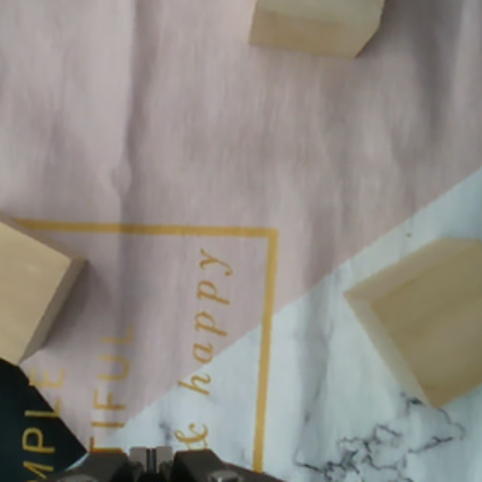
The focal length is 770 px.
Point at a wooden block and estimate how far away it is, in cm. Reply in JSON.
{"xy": [445, 321], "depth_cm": 36.4}
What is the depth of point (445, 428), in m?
0.419
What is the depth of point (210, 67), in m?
0.424
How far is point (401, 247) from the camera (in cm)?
42.1
